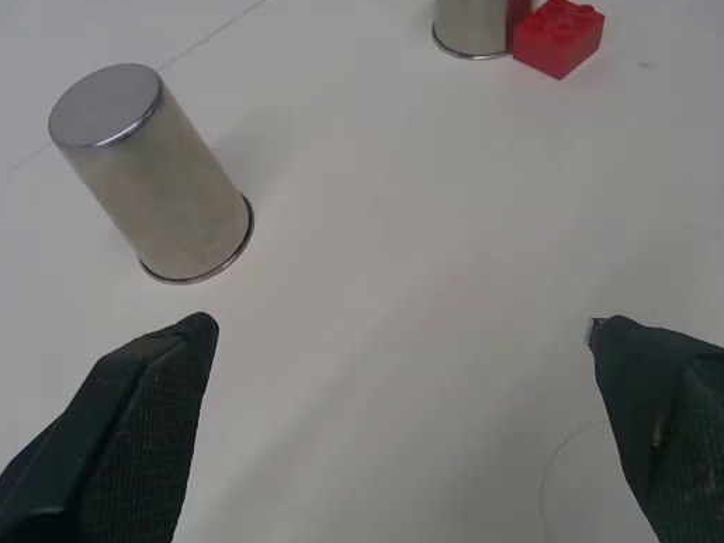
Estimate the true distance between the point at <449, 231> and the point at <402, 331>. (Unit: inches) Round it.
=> My estimate is 2in.
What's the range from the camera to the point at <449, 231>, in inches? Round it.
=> The camera is 10in from the point at <449, 231>.
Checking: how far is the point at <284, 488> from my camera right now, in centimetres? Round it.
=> Depth: 19cm.
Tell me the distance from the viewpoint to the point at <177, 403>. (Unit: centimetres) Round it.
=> Approximately 8cm.
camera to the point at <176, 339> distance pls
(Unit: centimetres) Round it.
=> Around 9cm.
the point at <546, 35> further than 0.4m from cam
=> No.
